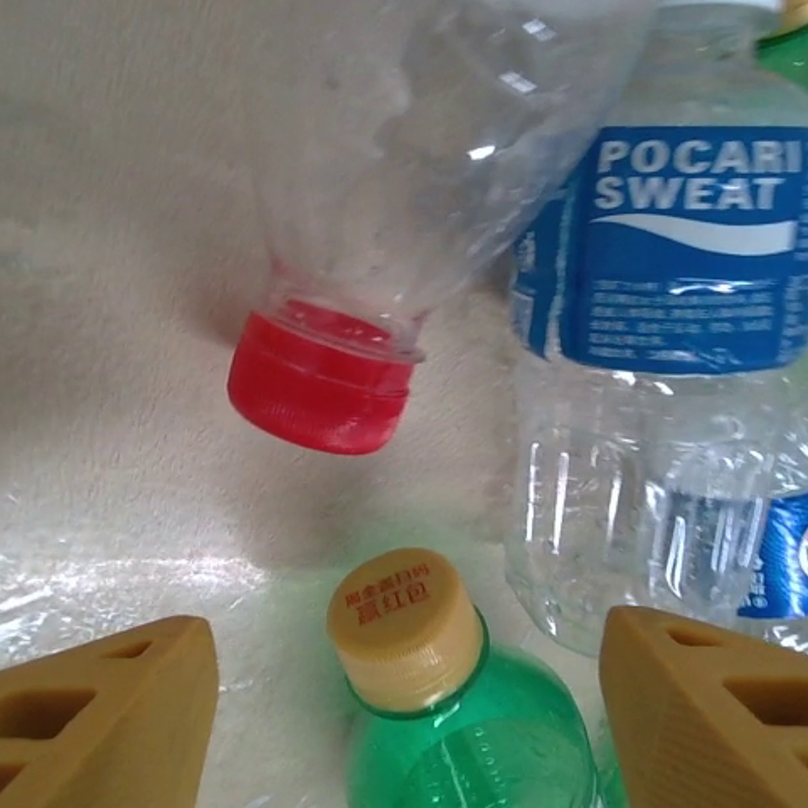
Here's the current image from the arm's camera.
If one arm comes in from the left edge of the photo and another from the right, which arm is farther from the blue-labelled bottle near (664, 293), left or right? left
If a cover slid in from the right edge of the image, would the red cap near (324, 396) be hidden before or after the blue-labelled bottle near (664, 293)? after
